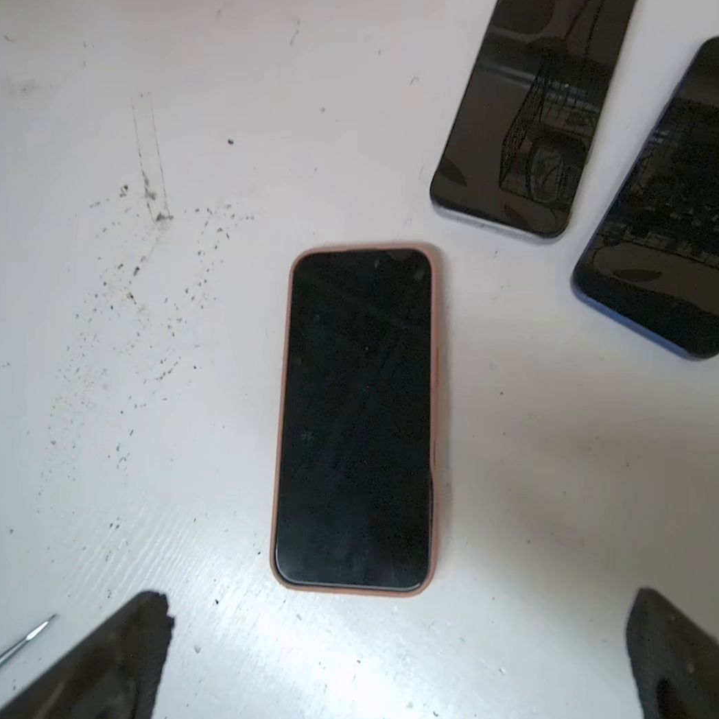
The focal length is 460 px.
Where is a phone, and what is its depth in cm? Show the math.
Location: (356, 418)
Opposite edges: (280, 417), (433, 420)
Size in pixels = sqrt((433 - 280)^2 + (420 - 417)^2) = 153 px
Real size ≈ 7.2 cm
Depth = focal length * real size / size in pixels = 460 * 7.2 / 153 = 21.6 cm
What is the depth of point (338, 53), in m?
0.271
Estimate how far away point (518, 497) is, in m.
0.206
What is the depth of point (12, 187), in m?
0.281
